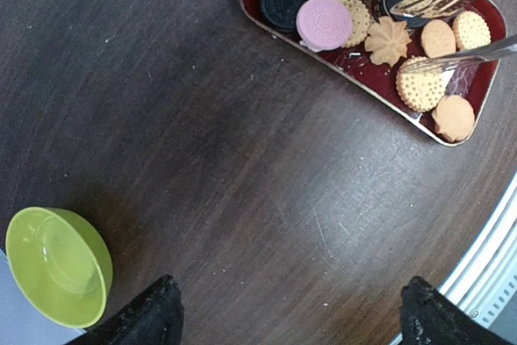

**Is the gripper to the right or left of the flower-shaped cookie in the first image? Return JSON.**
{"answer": "left"}

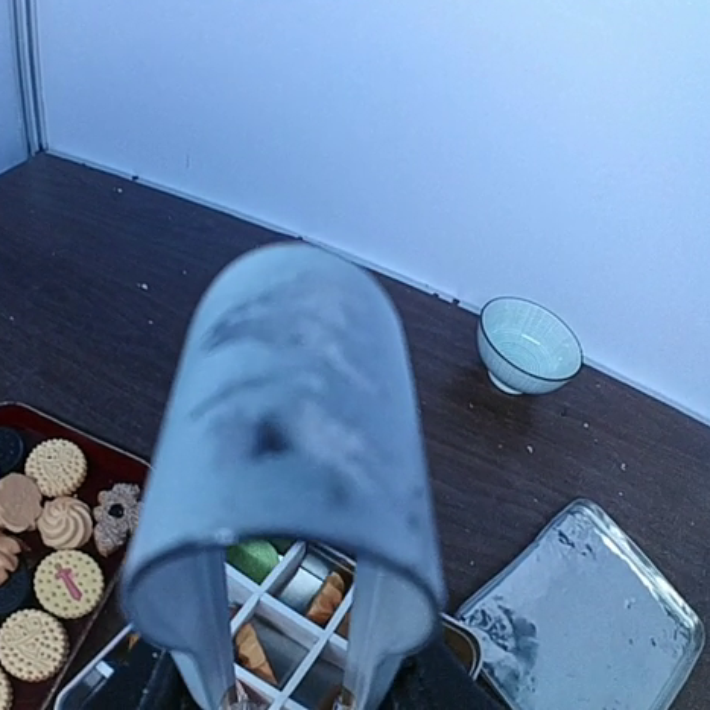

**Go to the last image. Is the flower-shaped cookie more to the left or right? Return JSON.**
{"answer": "left"}

